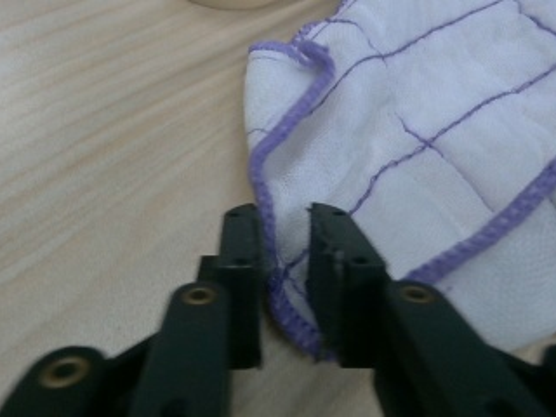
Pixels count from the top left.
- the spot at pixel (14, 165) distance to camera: 0.115 metres
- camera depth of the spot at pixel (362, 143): 0.124 metres
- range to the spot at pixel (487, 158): 0.126 metres
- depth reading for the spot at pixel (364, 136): 0.125 metres
